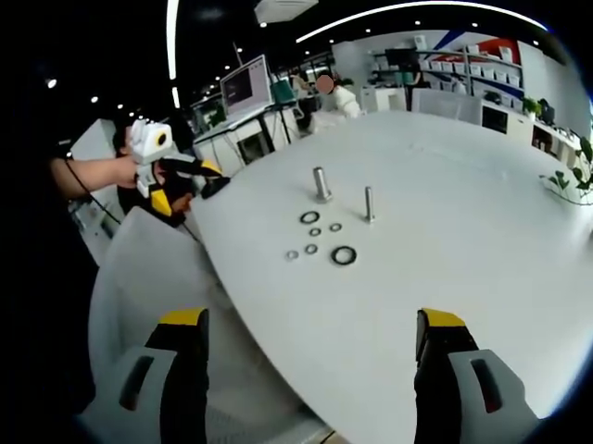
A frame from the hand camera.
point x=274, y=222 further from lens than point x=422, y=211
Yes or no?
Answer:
yes
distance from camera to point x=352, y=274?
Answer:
23.3 cm
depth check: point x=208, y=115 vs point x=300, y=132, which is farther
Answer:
point x=208, y=115
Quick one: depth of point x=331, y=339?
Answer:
17.7 cm
